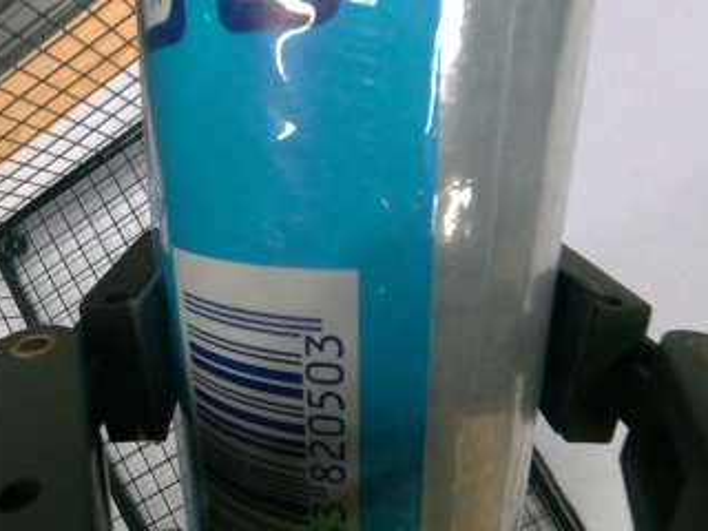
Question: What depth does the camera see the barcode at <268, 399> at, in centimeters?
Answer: 6.8 centimeters

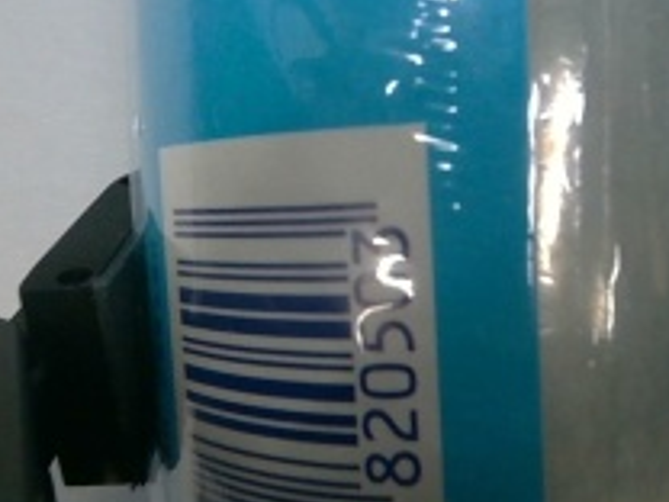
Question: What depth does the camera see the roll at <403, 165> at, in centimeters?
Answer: 6.0 centimeters

